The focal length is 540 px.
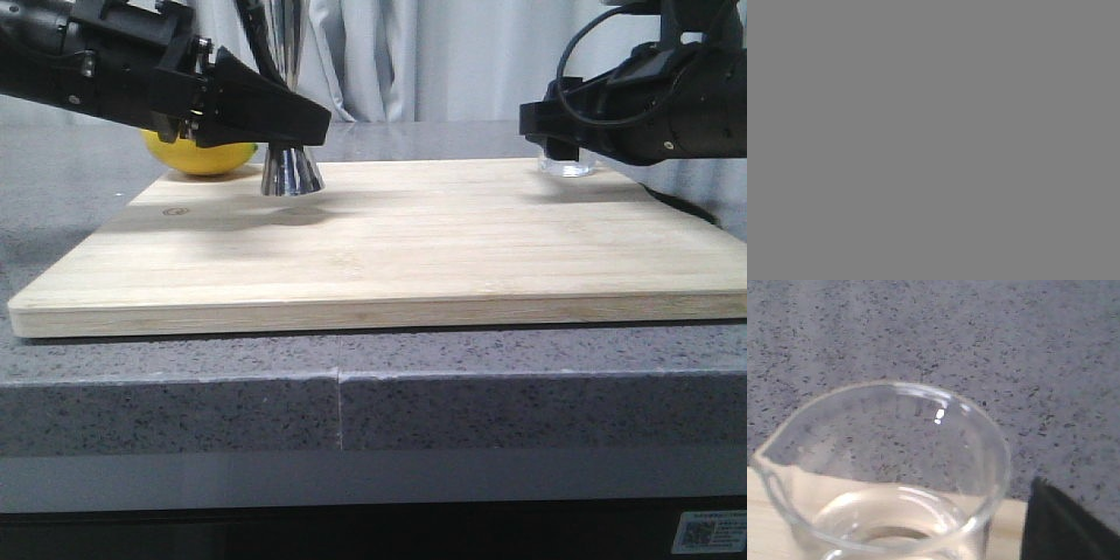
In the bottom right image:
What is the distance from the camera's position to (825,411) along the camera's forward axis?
4.71 inches

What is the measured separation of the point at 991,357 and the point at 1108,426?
72 mm

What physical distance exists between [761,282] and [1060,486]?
0.819ft

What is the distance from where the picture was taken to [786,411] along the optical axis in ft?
0.80

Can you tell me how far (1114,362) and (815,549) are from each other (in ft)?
0.71

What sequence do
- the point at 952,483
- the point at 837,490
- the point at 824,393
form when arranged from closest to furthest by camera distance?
the point at 837,490 < the point at 952,483 < the point at 824,393

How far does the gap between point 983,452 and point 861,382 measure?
0.08 meters

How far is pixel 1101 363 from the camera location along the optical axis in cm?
28.3

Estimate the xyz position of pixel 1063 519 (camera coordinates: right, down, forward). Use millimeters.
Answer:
(23, 17, 100)

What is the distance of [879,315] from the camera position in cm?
32.2

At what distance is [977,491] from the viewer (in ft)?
0.62

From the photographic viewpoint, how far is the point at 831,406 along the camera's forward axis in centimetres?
12.1

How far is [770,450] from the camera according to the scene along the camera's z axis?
0.357 feet

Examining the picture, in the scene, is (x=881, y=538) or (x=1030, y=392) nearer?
(x=881, y=538)

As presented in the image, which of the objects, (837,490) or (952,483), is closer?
(837,490)

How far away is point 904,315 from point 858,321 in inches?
1.13

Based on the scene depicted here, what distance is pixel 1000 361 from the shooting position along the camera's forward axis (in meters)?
0.28

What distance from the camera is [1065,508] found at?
0.10m

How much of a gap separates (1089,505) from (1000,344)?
0.12 m

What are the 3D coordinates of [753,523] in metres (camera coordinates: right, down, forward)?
(-0.056, 0.032, 0.169)

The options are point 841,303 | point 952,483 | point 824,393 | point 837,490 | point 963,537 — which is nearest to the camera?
point 963,537

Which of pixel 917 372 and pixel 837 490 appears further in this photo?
pixel 917 372

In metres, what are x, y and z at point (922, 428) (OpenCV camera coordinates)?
(-0.005, 0.004, 0.236)
